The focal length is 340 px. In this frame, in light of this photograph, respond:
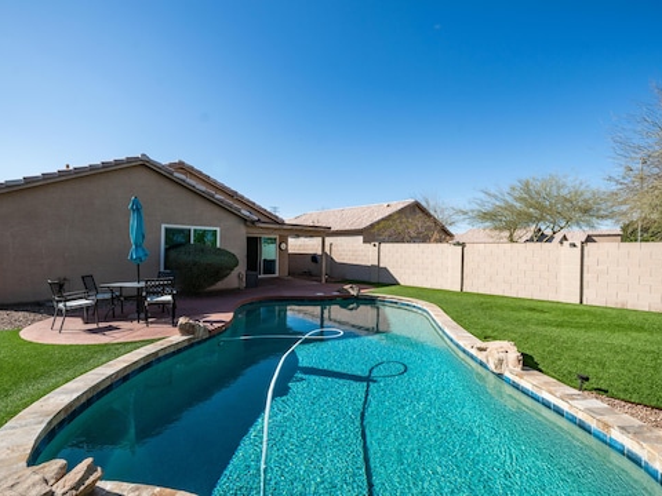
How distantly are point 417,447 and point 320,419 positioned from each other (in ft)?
4.77

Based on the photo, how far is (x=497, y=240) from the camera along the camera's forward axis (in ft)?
92.4

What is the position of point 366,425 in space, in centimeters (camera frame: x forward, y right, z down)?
(496, 52, 261)

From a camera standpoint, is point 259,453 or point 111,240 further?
point 111,240

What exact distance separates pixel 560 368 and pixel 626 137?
30.2 ft

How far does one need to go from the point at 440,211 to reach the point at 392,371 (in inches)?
1122

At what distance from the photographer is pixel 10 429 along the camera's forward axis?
379 centimetres

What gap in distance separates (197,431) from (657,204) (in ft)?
46.8

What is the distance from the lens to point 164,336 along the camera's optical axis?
25.6 feet

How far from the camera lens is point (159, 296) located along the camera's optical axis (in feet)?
31.1

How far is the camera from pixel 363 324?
10.9 metres

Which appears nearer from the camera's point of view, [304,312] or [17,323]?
[17,323]

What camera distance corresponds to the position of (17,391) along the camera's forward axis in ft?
15.7

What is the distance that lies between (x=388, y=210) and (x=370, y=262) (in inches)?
360

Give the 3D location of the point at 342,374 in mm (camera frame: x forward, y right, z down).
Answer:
(6836, 246, 2550)

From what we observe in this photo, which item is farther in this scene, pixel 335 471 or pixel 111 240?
pixel 111 240

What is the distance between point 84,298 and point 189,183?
6.12m

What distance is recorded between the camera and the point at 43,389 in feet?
16.0

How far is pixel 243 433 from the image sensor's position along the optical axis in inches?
186

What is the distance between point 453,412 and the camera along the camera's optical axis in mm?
5315

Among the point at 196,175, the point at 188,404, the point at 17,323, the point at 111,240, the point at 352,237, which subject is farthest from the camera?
the point at 352,237

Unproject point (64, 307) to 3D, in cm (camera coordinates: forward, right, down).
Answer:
(808, -623, 140)

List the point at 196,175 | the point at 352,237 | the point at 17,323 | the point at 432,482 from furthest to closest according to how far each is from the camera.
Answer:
the point at 352,237, the point at 196,175, the point at 17,323, the point at 432,482
